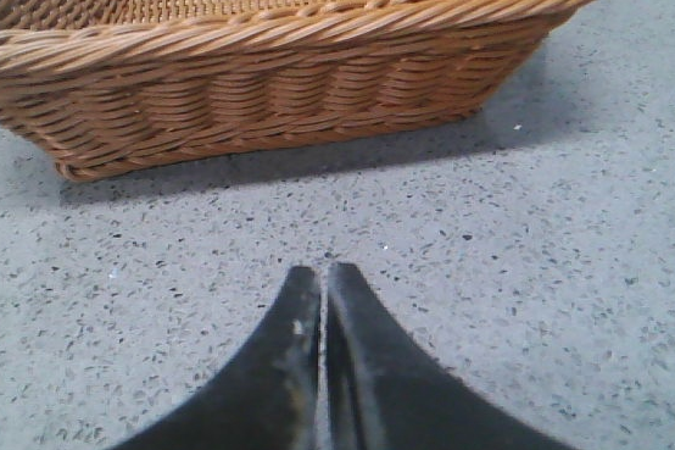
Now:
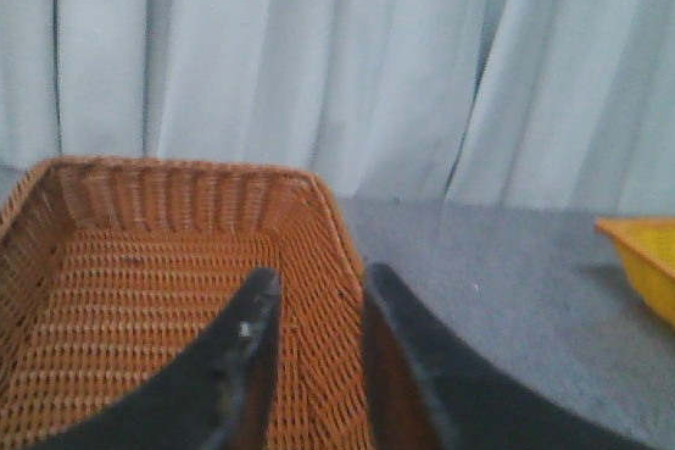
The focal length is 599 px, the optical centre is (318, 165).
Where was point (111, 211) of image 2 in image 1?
out of view
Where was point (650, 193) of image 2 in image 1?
out of view
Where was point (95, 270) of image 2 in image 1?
out of view
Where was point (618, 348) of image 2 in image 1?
out of view
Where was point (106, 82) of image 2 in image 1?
out of view
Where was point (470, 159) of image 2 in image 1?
out of view
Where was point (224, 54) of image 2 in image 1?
out of view
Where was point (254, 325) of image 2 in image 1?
on the gripper
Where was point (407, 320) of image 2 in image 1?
on the gripper
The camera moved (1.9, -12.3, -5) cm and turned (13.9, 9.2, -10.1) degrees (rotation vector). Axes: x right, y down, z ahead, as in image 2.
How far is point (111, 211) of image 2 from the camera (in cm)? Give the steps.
Same point in image 1: out of view, so can't triangulate
Estimated depth ≈ 51.1 cm
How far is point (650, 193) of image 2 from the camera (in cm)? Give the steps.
Same point in image 1: out of view, so can't triangulate
Estimated depth ≈ 78.5 cm
